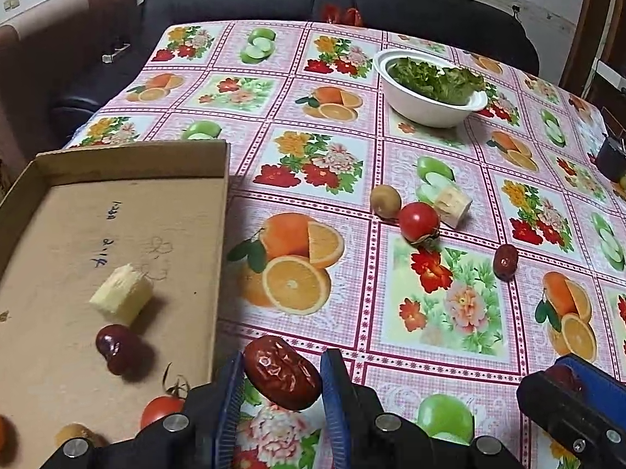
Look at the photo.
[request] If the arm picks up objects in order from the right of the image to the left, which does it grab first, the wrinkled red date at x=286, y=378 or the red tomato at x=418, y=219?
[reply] the red tomato
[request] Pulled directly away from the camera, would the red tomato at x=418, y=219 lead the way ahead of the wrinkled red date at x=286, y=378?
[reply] yes
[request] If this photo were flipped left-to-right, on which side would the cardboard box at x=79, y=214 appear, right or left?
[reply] right
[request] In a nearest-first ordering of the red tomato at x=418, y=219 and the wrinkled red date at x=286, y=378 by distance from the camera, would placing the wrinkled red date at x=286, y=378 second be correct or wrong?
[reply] wrong
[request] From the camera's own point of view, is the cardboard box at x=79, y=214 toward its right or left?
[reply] left
